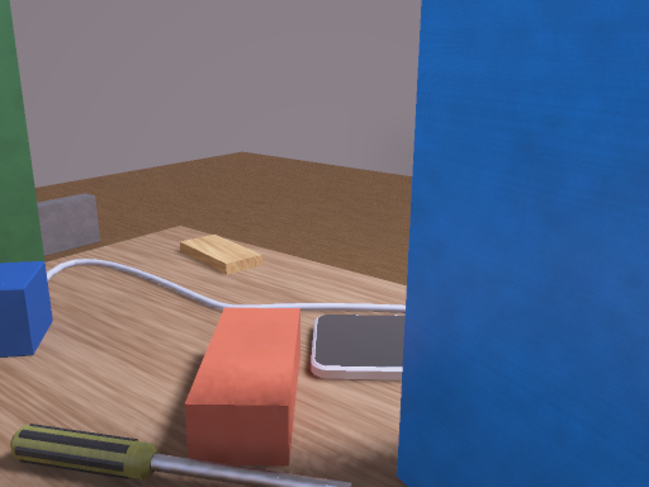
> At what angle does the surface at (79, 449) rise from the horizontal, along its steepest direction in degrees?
53
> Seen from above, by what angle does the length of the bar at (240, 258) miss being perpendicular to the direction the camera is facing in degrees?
49
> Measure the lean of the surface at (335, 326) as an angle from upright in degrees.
90
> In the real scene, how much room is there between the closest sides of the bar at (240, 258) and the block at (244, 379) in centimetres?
13
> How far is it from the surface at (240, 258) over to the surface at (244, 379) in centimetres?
23
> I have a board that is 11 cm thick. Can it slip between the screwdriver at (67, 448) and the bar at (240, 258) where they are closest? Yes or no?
Yes
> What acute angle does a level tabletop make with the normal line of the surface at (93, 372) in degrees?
90
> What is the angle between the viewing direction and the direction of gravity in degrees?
72
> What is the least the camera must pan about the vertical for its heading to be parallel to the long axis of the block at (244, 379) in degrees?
1
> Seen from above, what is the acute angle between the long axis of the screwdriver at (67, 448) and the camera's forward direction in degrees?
78
